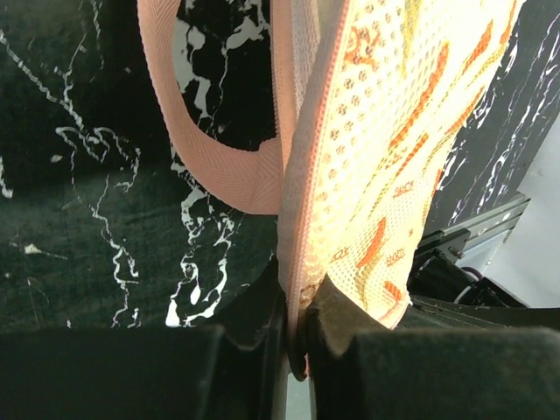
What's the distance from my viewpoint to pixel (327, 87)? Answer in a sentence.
The z-distance from the camera to pixel (327, 87) is 8.3 centimeters.

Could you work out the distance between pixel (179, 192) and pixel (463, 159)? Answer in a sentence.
A string stretched from pixel (179, 192) to pixel (463, 159) would measure 30.1 centimeters.

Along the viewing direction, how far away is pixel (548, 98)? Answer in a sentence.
From the lens, pixel (548, 98) is about 42.9 centimeters away.

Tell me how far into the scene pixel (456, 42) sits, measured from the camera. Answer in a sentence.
From the lens, pixel (456, 42) is about 12.5 centimeters away.

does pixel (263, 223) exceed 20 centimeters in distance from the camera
yes

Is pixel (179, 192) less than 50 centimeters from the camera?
yes

